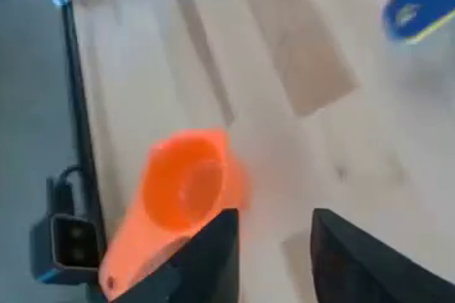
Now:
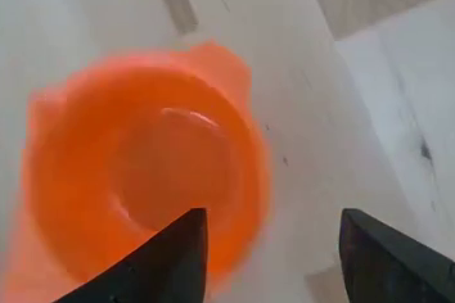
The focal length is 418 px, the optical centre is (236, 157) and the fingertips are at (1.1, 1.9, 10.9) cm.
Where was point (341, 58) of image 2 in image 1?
[301, 128]
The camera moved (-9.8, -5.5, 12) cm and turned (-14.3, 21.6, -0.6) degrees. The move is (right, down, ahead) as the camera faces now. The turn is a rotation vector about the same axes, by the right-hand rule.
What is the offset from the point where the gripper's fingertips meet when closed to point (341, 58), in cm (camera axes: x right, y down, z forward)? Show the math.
Match in image 1: (301, 128)
Lens distortion: small
With the camera's turn undone = (301, 128) rotated by (14.3, -21.6, 0.6) degrees = (141, 16)
Disparity in x = 141 - 341 = -200 px
Pixels from centre = 141 - 236 = -95 px
Depth = (focal length · move right - pixels from centre · move ahead) / disparity = (418 · (-9.8) - (-95) · 12) / (-200) = (-4096.4 - (-1140)) / (-200) = -2956.4 / (-200) = 14.8 cm
Right of the camera = (x - centre x) · depth / focal length = (341 - 236) · 14.8 / 418 = 3.7 cm
Down from the camera = (y - centre y) · depth / focal length = (58 - 157) · 14.8 / 418 = -3.5 cm
Offset = (right, down, depth) - fingertips = (3.7, -3.5, 14.8) - (1.1, 1.9, 10.9) = (2.6, -5.4, 3.9) cm
Between the fingers? no
